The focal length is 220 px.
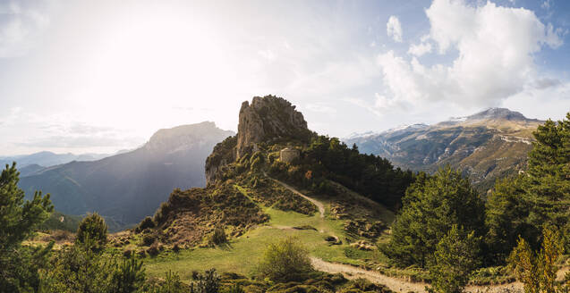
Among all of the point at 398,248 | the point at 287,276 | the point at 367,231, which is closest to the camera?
the point at 287,276

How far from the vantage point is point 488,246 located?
2559 centimetres

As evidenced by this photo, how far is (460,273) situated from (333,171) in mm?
55195

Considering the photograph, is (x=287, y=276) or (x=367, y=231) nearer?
(x=287, y=276)

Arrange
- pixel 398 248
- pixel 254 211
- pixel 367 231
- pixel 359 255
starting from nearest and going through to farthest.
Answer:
1. pixel 398 248
2. pixel 359 255
3. pixel 367 231
4. pixel 254 211

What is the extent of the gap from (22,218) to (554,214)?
4913 centimetres

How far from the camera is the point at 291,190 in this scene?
182ft

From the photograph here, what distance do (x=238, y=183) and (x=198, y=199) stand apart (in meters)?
12.1

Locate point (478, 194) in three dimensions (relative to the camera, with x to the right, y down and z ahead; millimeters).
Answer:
(27011, 6690, 31172)

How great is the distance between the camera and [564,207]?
27312mm

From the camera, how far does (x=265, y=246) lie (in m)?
32.3

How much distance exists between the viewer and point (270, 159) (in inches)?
2662

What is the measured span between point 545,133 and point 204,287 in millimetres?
47070

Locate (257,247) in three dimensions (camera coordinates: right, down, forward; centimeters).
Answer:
(-407, 1490, 3272)

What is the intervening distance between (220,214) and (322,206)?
72.5 ft

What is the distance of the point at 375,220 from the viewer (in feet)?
151

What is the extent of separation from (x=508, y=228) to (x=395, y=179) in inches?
1240

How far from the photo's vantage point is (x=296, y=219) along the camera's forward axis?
44312mm

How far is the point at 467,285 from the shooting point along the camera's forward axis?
19234 mm

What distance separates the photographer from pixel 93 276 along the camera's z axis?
11219 mm

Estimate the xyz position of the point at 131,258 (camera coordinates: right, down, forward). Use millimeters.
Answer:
(-7996, 5868, 11656)

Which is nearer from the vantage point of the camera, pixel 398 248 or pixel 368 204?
pixel 398 248
